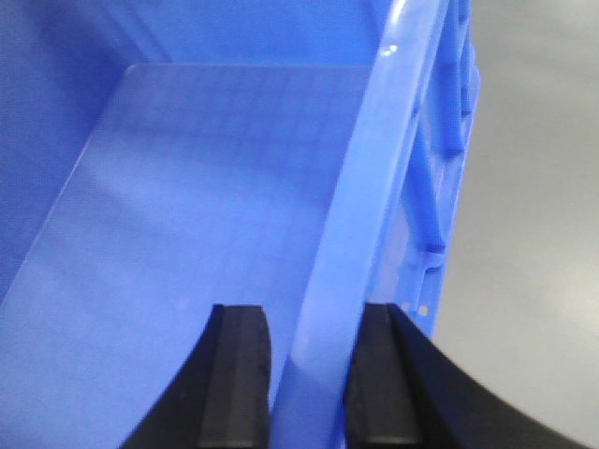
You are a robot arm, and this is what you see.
how far the point at (x=153, y=262) from the point at (x=237, y=400)
In centimeters, please.
25.8 centimeters

Guess how far the point at (x=211, y=212) is from the lens. In centimeters, please.
32.5 centimeters

how far away is the point at (x=237, y=400) from the camera in this shot
In centimeters, please.
7.8 centimeters

How distant is the point at (x=448, y=214) from the point at (x=211, y=212) in centimeters?
21.1 centimeters

Any idea how far the point at (x=361, y=222) is from the point at (x=229, y=412) in centimeters?
4.9 centimeters

Work out how far the point at (x=229, y=412) is from the camera's viewpoint. In centimeters, please.
7.4 centimeters

What's the camera's distance to the point at (x=321, y=335) in centimeters?
10.7 centimeters

Which is nearer to the camera, would you say: the point at (x=153, y=262) or the point at (x=448, y=214)?
the point at (x=153, y=262)

